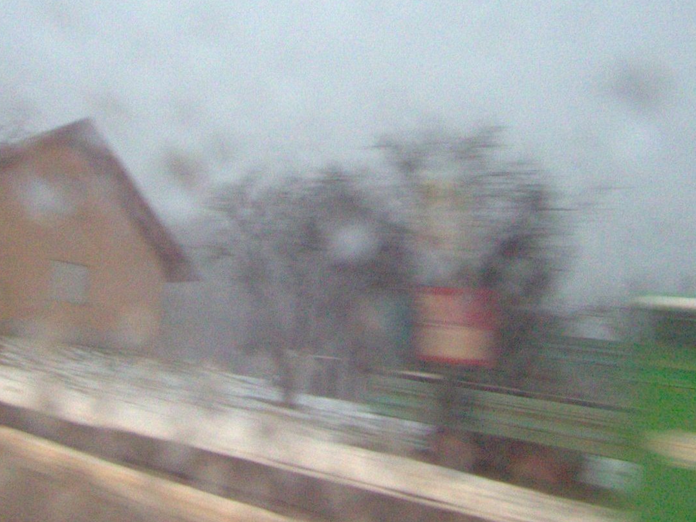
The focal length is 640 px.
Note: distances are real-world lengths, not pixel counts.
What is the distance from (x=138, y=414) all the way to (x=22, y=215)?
1334 centimetres

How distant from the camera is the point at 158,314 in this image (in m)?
22.6

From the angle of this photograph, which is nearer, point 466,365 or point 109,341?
point 466,365

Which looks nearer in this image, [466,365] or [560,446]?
[466,365]

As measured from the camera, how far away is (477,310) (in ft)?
21.4

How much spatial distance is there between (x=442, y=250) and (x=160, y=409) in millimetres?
4582

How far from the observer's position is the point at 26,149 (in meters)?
17.9

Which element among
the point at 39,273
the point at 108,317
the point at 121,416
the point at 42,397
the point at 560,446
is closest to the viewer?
the point at 560,446

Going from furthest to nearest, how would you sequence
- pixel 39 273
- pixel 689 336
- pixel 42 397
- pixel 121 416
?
pixel 39 273 > pixel 42 397 > pixel 121 416 > pixel 689 336

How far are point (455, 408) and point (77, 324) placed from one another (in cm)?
1691

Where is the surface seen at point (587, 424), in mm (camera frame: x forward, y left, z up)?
(7225, -2628, -1753)

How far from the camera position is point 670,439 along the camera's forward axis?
17.8 feet

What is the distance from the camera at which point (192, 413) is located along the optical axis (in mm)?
8747

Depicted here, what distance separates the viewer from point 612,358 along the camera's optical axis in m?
9.43

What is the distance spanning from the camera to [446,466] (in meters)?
7.69

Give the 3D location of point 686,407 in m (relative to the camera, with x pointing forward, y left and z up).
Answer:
(5.47, -2.77, -1.18)

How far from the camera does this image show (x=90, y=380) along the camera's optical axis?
11684 millimetres

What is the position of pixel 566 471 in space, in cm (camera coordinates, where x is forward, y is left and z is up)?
(731, -246, -230)

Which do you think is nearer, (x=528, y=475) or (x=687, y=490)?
(x=687, y=490)

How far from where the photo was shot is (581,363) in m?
9.58

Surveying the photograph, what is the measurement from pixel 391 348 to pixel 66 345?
43.3 feet

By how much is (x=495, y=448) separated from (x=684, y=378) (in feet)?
8.27

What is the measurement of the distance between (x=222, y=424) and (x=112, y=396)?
230cm
